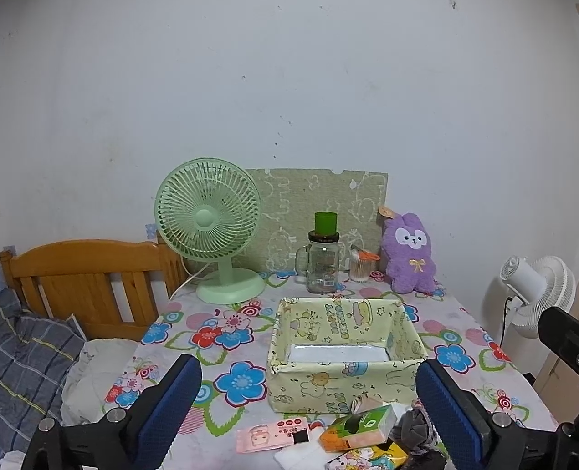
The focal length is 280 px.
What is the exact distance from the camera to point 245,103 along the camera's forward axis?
67.3cm

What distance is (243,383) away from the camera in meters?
0.375

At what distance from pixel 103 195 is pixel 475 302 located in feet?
4.261

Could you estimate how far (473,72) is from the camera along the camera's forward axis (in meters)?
0.616

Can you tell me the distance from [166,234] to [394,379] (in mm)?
490

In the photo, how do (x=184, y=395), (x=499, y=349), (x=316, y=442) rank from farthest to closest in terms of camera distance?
(x=499, y=349) > (x=316, y=442) > (x=184, y=395)

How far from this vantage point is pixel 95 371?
46.1 centimetres

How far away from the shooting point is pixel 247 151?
2.324 ft

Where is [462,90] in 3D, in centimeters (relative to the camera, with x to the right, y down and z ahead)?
(49.3, -45.7, 64.0)

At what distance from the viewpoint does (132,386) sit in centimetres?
34.8

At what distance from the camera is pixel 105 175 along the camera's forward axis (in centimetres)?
70.9

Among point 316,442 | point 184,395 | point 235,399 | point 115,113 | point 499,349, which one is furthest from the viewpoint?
point 115,113

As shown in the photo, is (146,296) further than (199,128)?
Yes

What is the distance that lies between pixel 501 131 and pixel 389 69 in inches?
16.24

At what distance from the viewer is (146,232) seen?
760mm

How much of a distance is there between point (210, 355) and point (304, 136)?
55.7 centimetres

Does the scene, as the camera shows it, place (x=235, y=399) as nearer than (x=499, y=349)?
Yes

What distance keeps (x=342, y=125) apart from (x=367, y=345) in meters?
0.539

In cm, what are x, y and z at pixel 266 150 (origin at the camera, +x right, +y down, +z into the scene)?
(-6.0, -22.1, 70.8)

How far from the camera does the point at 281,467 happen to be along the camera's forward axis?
0.232 metres

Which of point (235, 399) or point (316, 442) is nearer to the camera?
point (316, 442)

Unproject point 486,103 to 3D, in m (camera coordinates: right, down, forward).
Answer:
(0.589, -0.443, 0.644)

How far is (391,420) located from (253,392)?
0.207 metres
